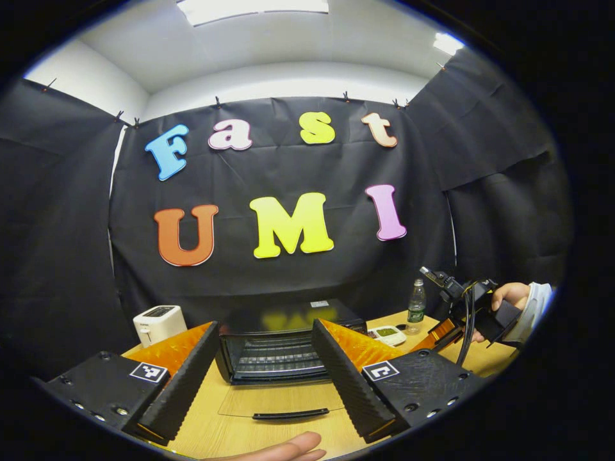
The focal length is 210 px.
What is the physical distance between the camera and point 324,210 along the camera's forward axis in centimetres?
88.5

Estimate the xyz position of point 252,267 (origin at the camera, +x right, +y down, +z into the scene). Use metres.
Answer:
(-0.221, 0.170, 0.792)

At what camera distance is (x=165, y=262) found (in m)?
0.70

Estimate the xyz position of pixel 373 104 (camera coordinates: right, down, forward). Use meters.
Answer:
(0.445, -0.853, 0.978)

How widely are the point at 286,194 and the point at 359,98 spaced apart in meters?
0.88

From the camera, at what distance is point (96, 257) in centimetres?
49.4

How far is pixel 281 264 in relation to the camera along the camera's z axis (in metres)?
0.81

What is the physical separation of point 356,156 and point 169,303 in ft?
3.79

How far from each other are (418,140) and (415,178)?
29.0cm

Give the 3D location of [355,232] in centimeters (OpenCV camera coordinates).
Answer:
(21.1, 1.0, 87.3)

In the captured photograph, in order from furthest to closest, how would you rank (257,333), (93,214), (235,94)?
(235,94)
(93,214)
(257,333)

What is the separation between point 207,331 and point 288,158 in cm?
91.8

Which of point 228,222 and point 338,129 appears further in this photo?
point 338,129

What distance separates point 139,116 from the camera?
2.564 feet

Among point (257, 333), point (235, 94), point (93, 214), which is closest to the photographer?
point (257, 333)

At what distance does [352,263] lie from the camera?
84.5 cm

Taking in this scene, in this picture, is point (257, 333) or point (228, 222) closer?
point (257, 333)

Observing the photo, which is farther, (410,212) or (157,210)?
(410,212)

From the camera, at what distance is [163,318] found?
44.6cm

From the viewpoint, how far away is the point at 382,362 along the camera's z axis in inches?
2.82

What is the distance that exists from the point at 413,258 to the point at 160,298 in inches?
46.44

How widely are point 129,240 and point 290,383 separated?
0.89 metres

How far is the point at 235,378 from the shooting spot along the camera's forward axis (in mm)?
331
